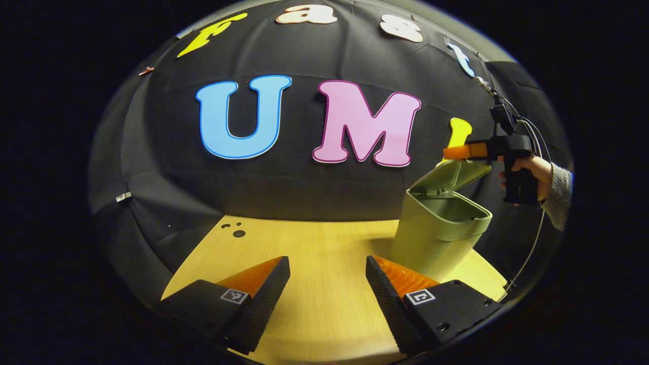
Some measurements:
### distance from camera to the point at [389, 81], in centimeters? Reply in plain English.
The range from the camera to the point at [389, 81] is 41.1 centimeters.

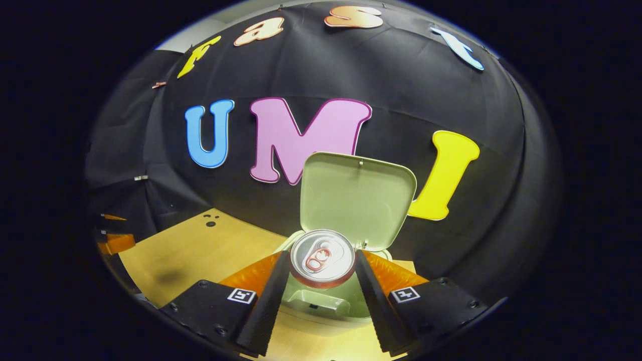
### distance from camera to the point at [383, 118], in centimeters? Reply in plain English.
The range from the camera to the point at [383, 118] is 34.2 centimeters.

